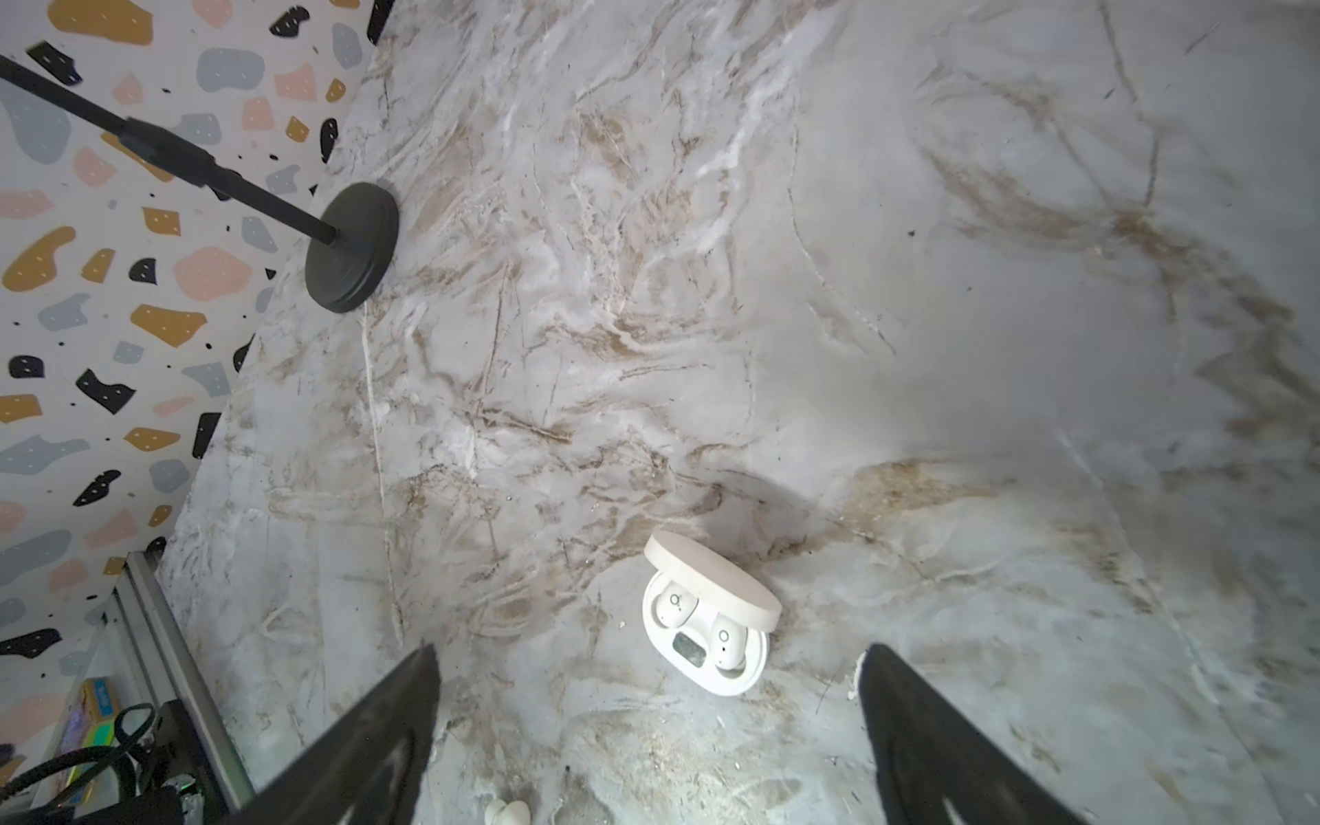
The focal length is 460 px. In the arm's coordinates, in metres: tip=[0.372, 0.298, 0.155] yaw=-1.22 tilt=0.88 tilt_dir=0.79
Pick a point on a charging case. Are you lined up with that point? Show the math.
Charging case: pixel (731, 594)
Where the gripper would land if lowered vertically: (753, 623)
Gap right in the picture ≈ -0.006 m
Gap up in the picture ≈ 0.009 m
Picture right, in the arm's axes = (cos(yaw), sin(yaw)) = (cos(-1.22), sin(-1.22)) = (0.344, -0.939)
Picture up, in the arm's axes = (-sin(yaw), cos(yaw)) = (0.939, 0.344)
Move = gap right · picture right + gap up · picture up = -0.006 · (0.344, -0.939) + 0.009 · (0.939, 0.344) = (0.006, 0.009) m
Target = tip + move = (0.372, 0.298) + (0.006, 0.009) = (0.378, 0.307) m
Length of the move = √(0.006² + 0.009²) = 0.011 m
Lined up (within 0.02 m)? 0.011 < 0.02, so yes
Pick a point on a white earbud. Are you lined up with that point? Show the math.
White earbud: pixel (676, 603)
Where the gripper would land if lowered vertically: (753, 623)
Gap right in the picture ≈ -0.040 m
Gap up in the picture ≈ 0.004 m
Picture right, in the arm's axes = (cos(yaw), sin(yaw)) = (cos(-1.22), sin(-1.22)) = (0.344, -0.939)
Picture up, in the arm's axes = (-sin(yaw), cos(yaw)) = (0.939, 0.344)
Move = gap right · picture right + gap up · picture up = -0.040 · (0.344, -0.939) + 0.004 · (0.939, 0.344) = (-0.010, 0.039) m
Target = tip + move = (0.372, 0.298) + (-0.010, 0.039) = (0.362, 0.337) m
Length of the move = √((-0.010)² + 0.039²) = 0.040 m
Lined up (within 0.02 m)? 0.040 ≥ 0.02, so no
